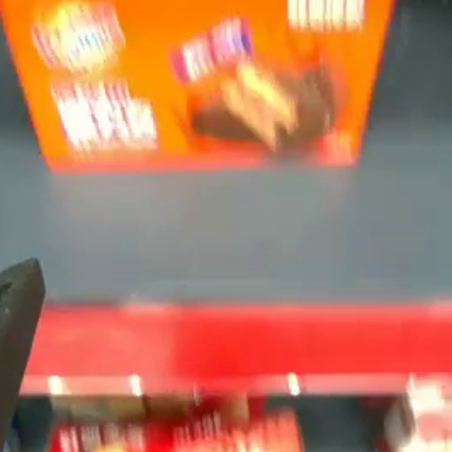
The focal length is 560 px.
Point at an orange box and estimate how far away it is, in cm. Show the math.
Pixel: (177, 79)
Edges: (21, 80), (374, 80)
Size in pixels = 374 - 21 = 353 px
True size ~ 17.3 cm
Depth = focal length * true size / size in pixels = 560 * 17.3 / 353 = 27.4 cm
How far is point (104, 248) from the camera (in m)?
0.27
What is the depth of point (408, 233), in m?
0.27
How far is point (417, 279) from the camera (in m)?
0.25
